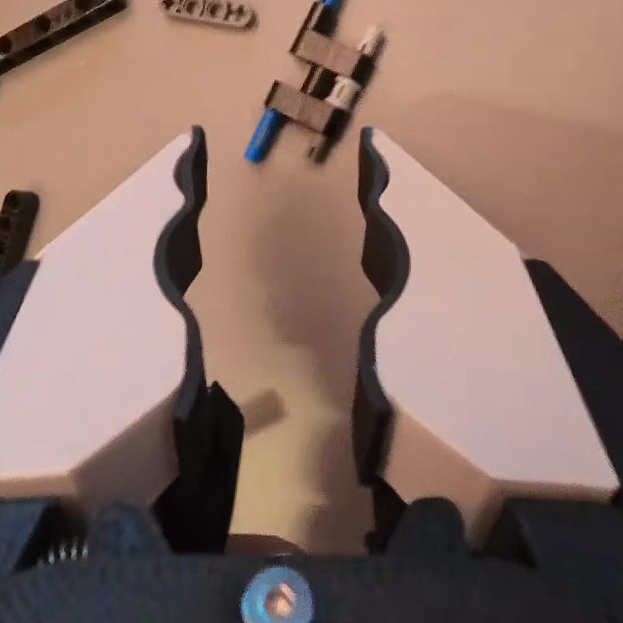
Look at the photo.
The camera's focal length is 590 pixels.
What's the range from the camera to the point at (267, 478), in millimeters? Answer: about 178 millimeters
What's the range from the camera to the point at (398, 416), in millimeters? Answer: about 73 millimeters
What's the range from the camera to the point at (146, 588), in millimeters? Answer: about 55 millimeters
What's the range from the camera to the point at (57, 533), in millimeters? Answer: about 67 millimeters
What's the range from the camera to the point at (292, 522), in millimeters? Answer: about 178 millimeters
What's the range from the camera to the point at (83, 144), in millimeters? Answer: about 180 millimeters
